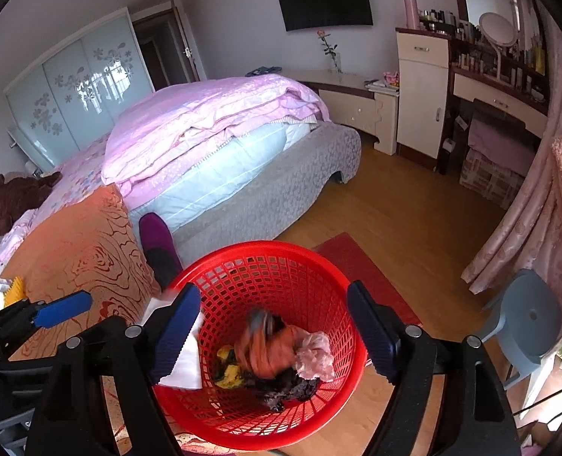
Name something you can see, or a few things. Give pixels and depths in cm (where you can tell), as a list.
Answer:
- rust-brown crumpled wrapper [265,349]: 23.3 cm
- wooden floor [408,220]: 91.1 cm
- yellow scrap [229,370]: 23.5 cm
- red basket [238,426]

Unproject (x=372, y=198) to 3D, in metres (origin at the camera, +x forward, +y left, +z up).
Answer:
(1.042, -0.436, 0.139)

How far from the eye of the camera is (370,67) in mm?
1306

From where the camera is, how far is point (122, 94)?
239.7 cm

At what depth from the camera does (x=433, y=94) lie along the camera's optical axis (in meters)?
0.82

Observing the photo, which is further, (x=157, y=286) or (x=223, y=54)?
(x=223, y=54)

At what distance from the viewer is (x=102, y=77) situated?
2.04 metres

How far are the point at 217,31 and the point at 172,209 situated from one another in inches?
124.48

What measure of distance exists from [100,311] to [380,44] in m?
1.86

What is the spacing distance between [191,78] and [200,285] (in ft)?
13.16

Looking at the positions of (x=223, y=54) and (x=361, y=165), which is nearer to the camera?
(x=361, y=165)

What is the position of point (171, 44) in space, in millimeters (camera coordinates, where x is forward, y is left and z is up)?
(2607, 1782, 3039)

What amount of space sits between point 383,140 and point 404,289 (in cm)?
96.2

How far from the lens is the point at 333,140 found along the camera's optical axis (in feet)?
2.99

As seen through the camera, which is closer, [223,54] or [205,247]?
[205,247]

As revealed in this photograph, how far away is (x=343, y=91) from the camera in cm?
126.1

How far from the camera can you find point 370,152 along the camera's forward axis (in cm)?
132.3

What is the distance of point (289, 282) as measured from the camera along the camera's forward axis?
0.26m
